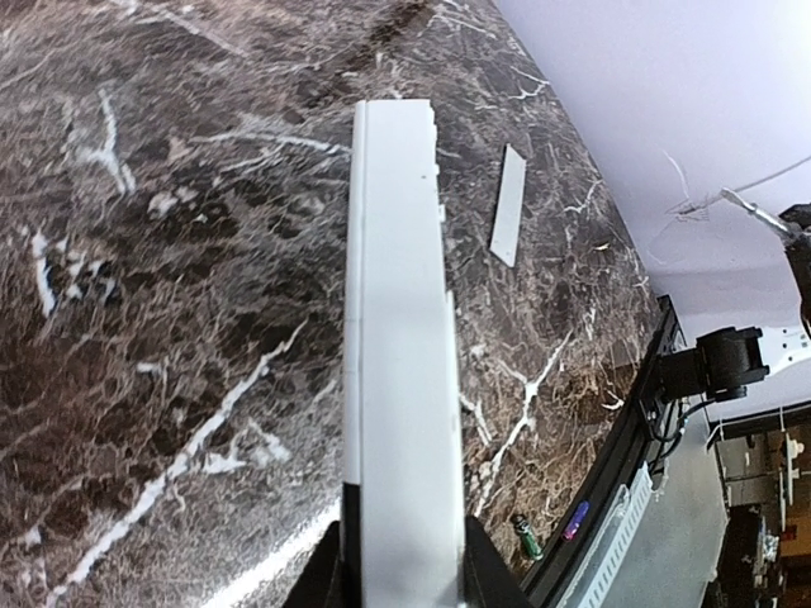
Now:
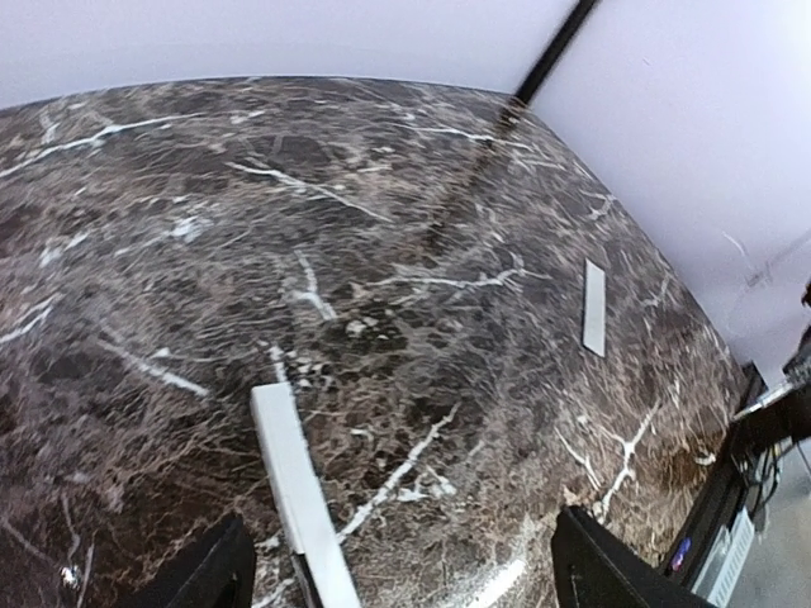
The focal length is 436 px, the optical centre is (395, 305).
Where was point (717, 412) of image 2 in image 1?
[630, 348]
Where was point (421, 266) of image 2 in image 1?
[279, 119]
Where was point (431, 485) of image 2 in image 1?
[254, 448]
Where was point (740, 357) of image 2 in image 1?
[658, 287]
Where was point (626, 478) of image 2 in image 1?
[524, 428]
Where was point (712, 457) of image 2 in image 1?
[620, 402]
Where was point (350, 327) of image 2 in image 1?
[154, 203]
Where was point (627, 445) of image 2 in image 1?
[530, 385]
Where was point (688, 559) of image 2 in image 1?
[584, 525]
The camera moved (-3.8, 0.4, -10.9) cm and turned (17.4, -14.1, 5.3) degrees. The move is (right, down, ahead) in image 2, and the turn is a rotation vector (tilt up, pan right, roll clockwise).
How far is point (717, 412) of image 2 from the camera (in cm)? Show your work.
In image 1: (630, 348)
Lens distortion: too large to triangulate
Depth by eye ≈ 47.6 cm
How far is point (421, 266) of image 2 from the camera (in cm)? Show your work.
In image 1: (279, 119)
Lens distortion: too large to triangulate
Depth by eye ≈ 39.8 cm
